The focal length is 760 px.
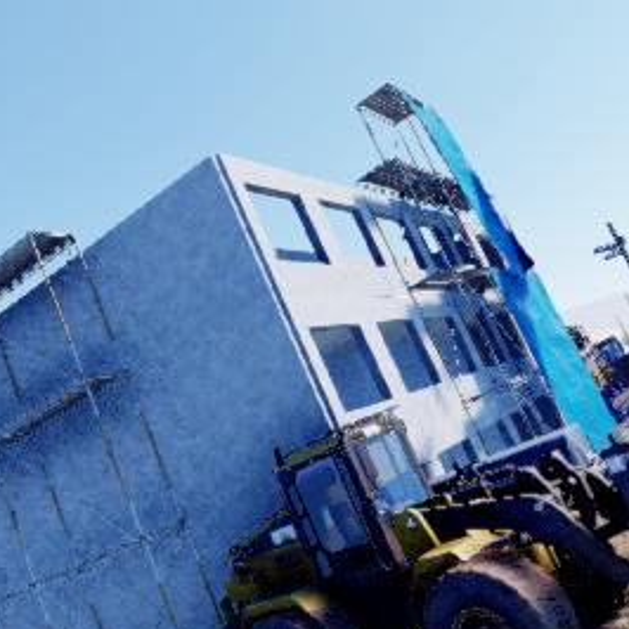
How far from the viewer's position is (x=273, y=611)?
1403 cm

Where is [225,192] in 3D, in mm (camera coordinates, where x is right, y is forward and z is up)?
(-2190, 18131, 2904)

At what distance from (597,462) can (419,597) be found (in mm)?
6574

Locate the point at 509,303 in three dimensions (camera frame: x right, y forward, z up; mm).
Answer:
(6861, 27745, 335)

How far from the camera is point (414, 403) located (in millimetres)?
21199

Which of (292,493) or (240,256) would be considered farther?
(240,256)

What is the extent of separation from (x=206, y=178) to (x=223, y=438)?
6372mm

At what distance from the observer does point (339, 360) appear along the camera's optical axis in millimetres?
27917

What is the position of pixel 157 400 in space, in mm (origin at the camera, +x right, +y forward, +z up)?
(-4119, 19276, -2262)

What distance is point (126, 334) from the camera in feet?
64.6

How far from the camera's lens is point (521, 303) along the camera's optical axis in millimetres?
29208

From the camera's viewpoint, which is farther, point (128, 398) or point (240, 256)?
point (128, 398)

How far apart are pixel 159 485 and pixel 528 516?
11.3m

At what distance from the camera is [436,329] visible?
3485 cm

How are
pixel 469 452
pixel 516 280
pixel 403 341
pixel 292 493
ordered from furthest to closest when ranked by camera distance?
pixel 403 341
pixel 516 280
pixel 469 452
pixel 292 493

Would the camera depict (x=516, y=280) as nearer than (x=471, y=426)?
No

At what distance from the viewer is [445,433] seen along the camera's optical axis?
72.2ft

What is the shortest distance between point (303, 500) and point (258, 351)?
4916 millimetres

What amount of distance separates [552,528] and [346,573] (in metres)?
3.87

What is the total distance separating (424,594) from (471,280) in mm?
18565

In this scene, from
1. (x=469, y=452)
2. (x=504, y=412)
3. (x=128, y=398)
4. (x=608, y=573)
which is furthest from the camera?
(x=504, y=412)

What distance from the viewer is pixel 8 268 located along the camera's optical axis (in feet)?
65.0

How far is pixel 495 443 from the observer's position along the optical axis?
124ft
